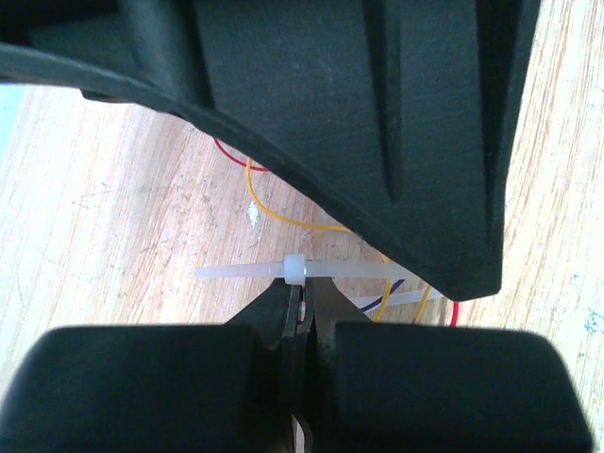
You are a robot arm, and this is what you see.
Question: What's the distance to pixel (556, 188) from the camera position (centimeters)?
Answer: 14.2 cm.

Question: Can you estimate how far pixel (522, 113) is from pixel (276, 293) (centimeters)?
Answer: 13.0 cm.

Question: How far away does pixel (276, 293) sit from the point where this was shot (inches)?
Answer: 4.1 in.

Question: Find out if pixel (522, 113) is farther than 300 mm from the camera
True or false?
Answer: False.

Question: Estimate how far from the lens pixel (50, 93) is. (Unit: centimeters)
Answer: 43.0 cm.

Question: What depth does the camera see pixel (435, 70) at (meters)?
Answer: 0.068 m.

